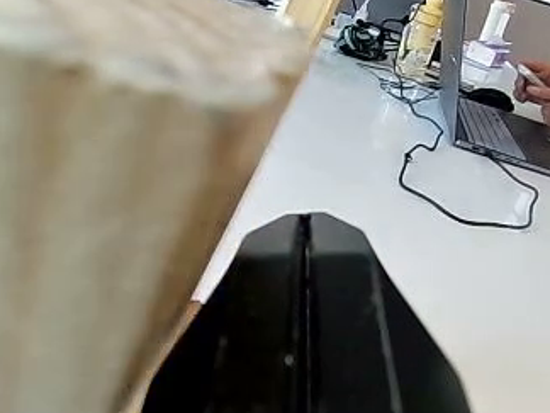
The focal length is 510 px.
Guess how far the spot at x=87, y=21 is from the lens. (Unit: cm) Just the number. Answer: 6.5
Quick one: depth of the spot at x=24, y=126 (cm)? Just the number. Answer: 5.7
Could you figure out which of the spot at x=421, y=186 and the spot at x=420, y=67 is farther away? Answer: spot at x=420, y=67
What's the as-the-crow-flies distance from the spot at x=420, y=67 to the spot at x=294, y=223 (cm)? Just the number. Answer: 108.2
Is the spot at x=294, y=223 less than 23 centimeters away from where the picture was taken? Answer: Yes
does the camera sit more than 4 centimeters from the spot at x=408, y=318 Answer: Yes
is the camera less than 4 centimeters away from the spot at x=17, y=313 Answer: No
